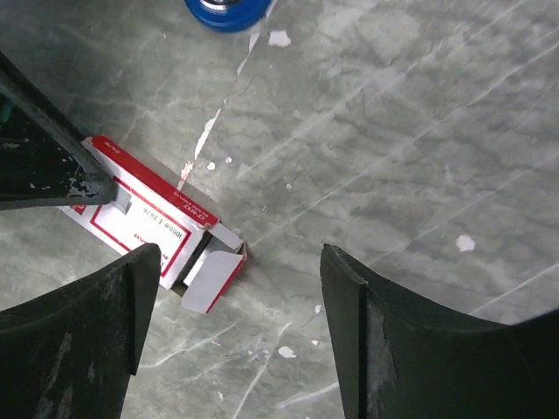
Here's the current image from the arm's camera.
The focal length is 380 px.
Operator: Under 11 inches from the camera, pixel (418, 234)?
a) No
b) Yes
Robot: b) Yes
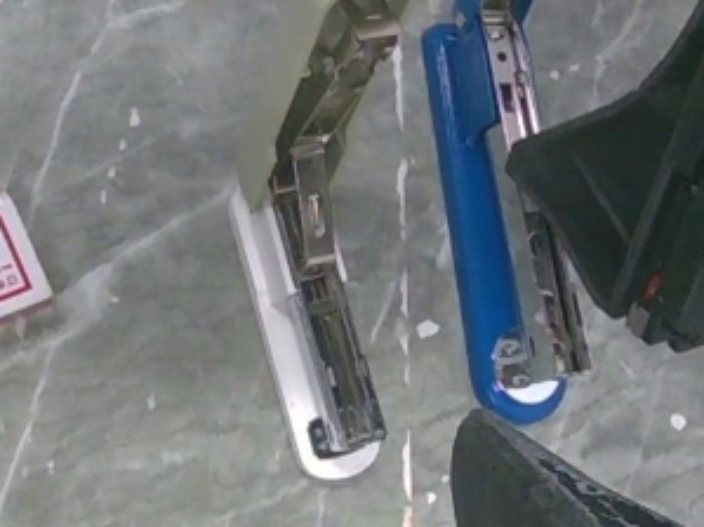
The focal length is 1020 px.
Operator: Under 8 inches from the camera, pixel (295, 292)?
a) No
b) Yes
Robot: a) No
